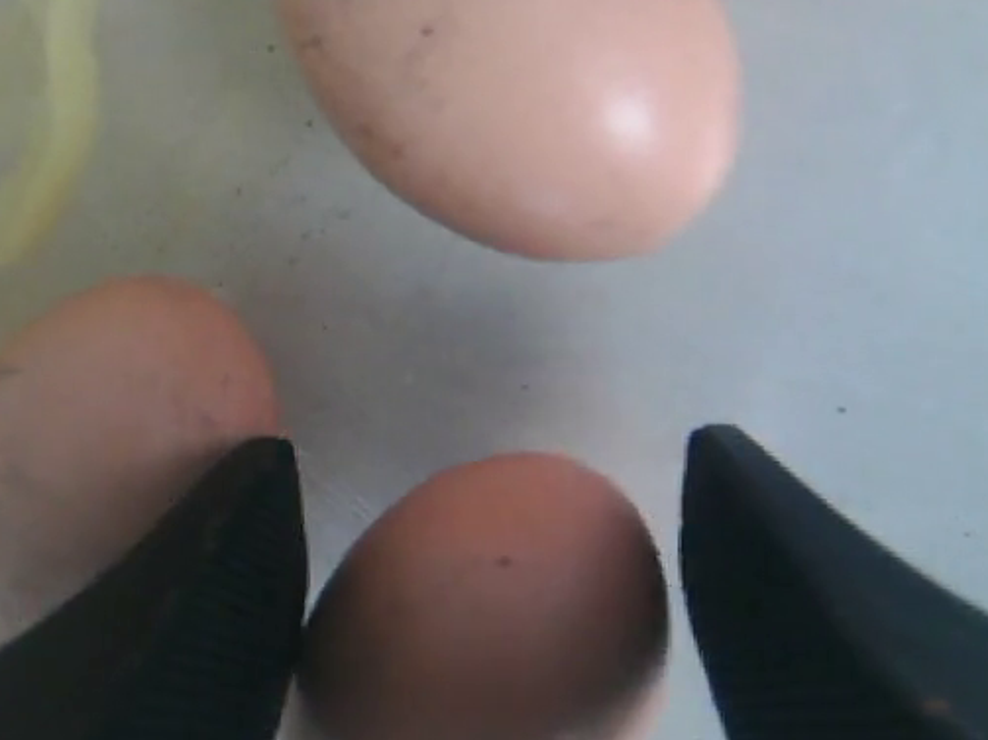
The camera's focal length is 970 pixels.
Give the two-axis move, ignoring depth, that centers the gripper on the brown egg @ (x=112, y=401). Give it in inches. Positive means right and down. [-1.8, -0.5]
